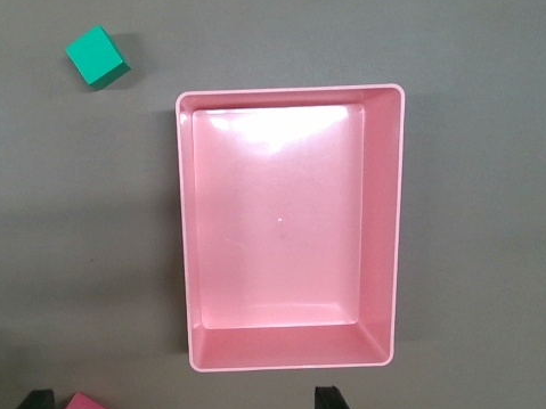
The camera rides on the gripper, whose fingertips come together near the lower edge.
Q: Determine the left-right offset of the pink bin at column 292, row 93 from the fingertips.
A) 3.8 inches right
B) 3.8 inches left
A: A) 3.8 inches right
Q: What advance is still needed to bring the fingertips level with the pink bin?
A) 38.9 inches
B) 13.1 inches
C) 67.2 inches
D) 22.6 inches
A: B) 13.1 inches
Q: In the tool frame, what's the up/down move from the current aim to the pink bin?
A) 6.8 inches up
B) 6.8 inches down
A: A) 6.8 inches up
